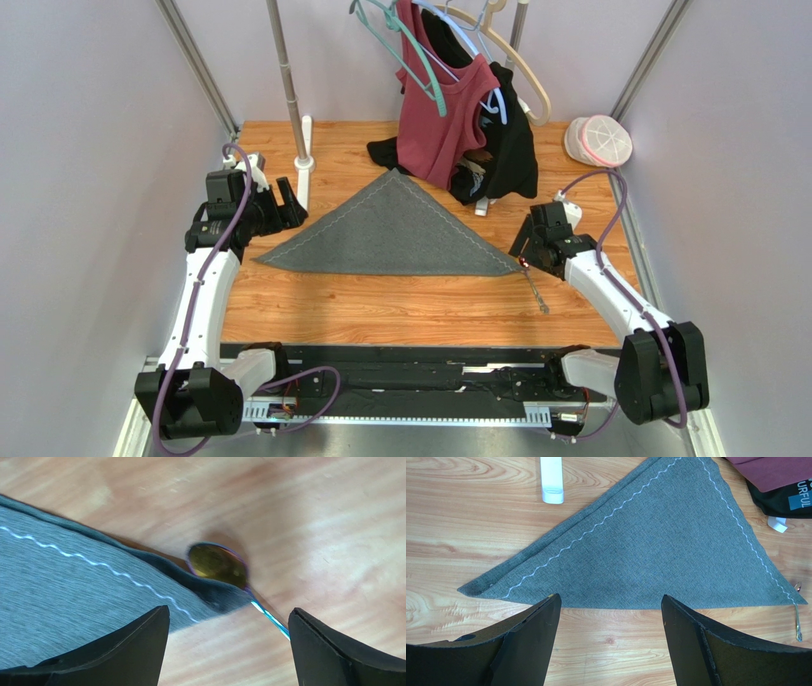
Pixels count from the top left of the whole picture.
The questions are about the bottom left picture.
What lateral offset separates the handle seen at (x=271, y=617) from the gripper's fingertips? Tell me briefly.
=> Approximately 3.5 cm right.
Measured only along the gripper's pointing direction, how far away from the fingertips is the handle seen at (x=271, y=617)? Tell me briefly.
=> Estimated 3.1 cm.
